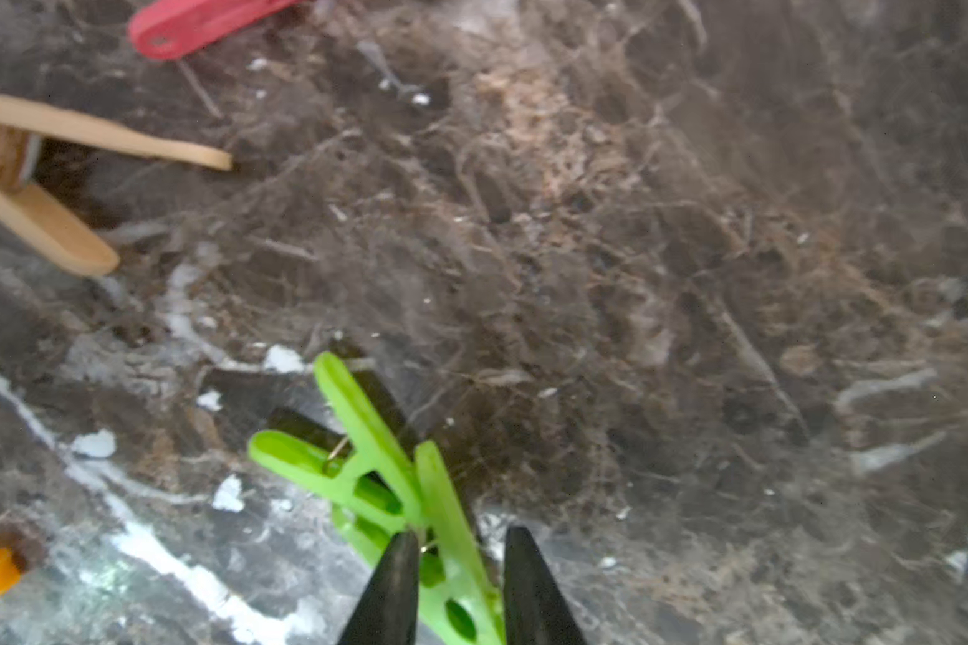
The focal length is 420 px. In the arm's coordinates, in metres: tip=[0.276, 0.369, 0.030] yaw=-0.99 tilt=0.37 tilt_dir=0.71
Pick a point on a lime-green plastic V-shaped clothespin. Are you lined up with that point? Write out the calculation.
Lime-green plastic V-shaped clothespin: at (417, 502)
Going straight down, the gripper lands at: (462, 539)
Gap right in the image ≈ -0.011 m
Gap up in the image ≈ 0.006 m
Image right, in the arm's axes = (cos(yaw), sin(yaw)) = (cos(-0.99), sin(-0.99)) = (0.549, -0.836)
Image up, in the arm's axes = (-sin(yaw), cos(yaw)) = (0.836, 0.549)
Move = gap right * image right + gap up * image up = -0.011 * (0.549, -0.836) + 0.006 * (0.836, 0.549) = (-0.001, 0.012) m
New position = tip + move = (0.276, 0.369) + (-0.001, 0.012) = (0.275, 0.381) m
Length of the move = sqrt((-0.001)^2 + 0.012^2) = 0.012 m
Lined up (within 0.02 m)? 0.012 < 0.02, so yes
